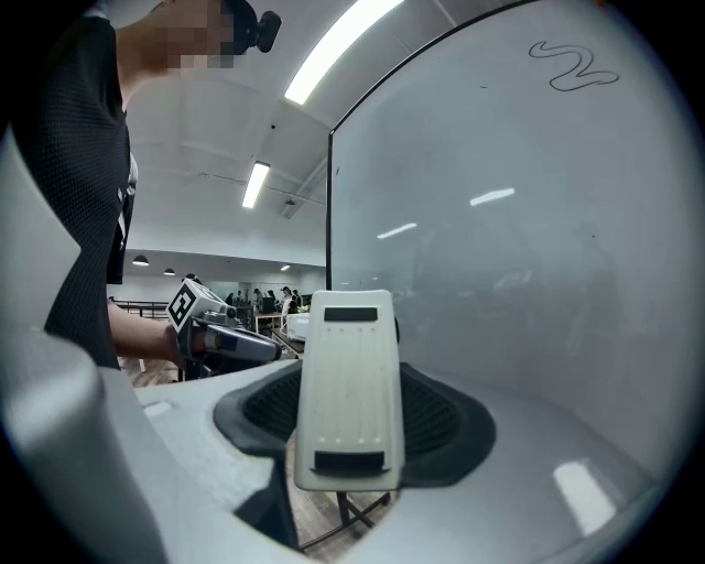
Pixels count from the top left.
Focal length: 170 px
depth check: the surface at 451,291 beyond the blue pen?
can't see any blue pen
